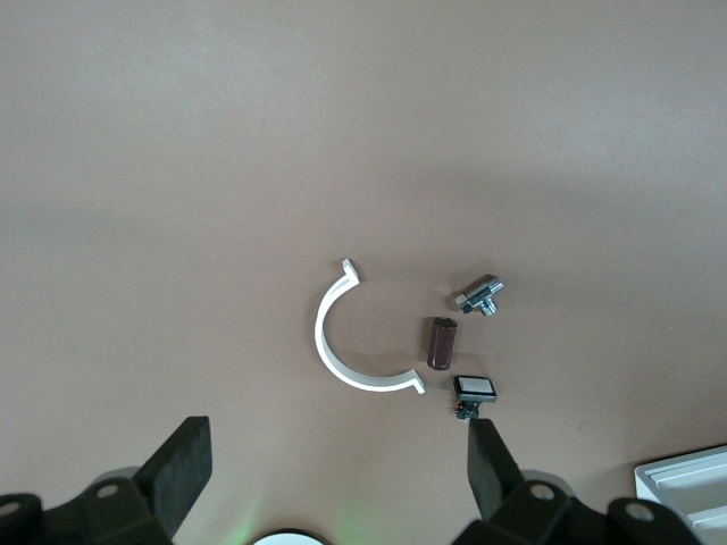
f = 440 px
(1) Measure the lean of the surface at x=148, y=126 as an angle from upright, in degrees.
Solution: 90 deg.
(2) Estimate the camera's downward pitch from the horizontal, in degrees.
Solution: 71 deg.
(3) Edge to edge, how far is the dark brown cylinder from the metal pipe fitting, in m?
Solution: 0.021 m.
